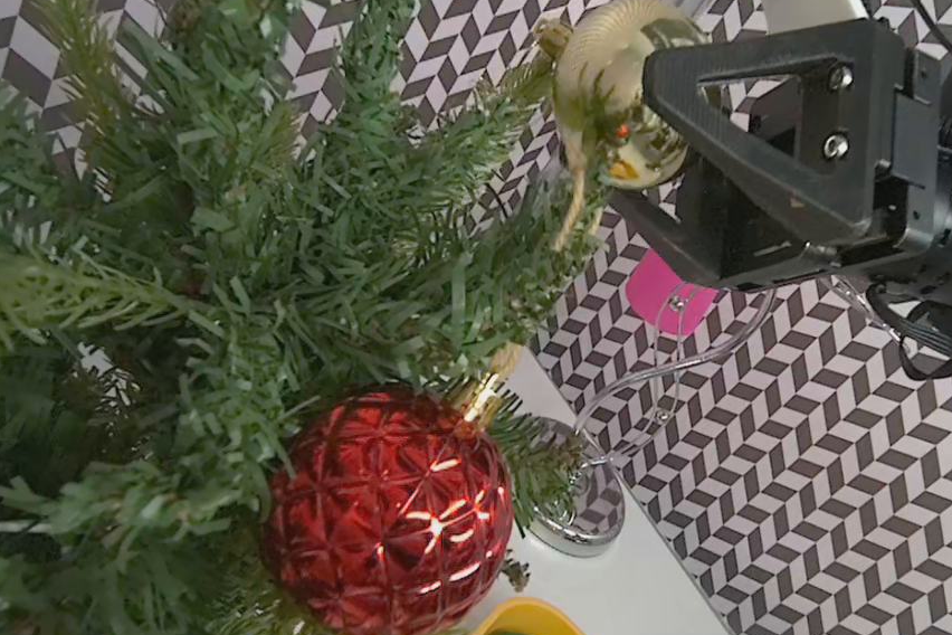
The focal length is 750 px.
the red patterned ornament at 388,528 physical width (centimetres): 5
the red patterned ornament at 388,528 range from camera (centimetres): 15
